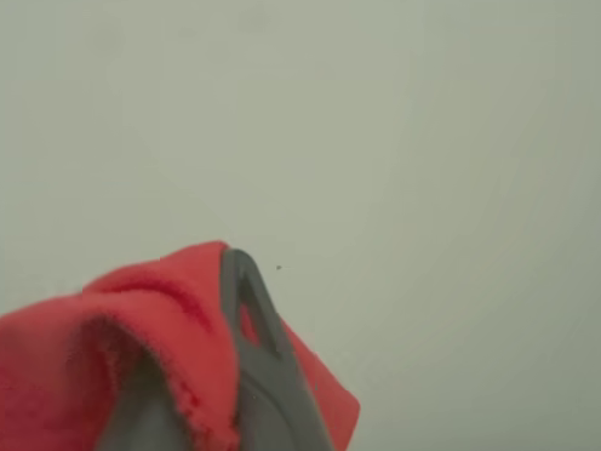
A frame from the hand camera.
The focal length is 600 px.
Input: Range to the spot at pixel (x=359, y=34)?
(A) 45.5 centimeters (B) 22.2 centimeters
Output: (A)
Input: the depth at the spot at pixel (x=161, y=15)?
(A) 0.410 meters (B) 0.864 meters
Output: (A)
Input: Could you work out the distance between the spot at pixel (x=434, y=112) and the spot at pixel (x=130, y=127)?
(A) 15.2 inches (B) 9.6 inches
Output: (B)
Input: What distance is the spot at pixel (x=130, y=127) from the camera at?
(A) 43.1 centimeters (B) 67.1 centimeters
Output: (A)
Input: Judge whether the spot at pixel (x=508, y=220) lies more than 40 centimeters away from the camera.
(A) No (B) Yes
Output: (B)
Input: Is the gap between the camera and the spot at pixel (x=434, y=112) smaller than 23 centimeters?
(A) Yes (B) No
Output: (B)
